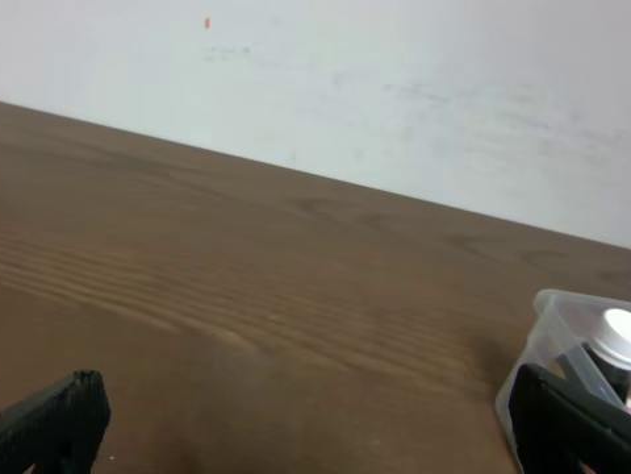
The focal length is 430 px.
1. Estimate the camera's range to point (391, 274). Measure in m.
0.450
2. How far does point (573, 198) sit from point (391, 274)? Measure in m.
0.337
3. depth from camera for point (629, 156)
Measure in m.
0.572
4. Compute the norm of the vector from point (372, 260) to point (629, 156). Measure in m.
0.389
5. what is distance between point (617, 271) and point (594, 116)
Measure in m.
0.204
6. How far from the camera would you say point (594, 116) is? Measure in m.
0.551
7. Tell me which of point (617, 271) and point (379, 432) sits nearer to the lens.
point (379, 432)
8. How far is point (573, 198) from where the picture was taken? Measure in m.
0.609
